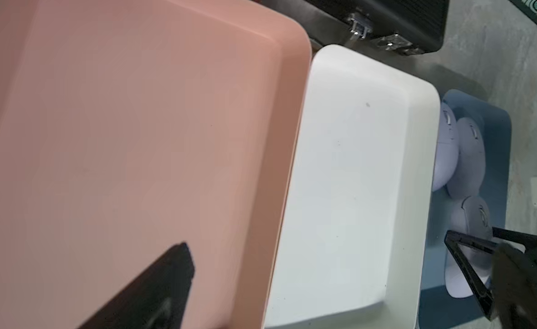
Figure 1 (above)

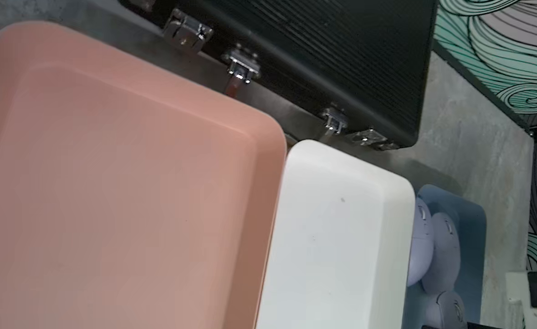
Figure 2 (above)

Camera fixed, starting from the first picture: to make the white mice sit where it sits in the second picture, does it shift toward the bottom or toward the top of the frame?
toward the bottom
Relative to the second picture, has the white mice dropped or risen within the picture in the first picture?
risen
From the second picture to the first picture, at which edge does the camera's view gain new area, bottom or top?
bottom
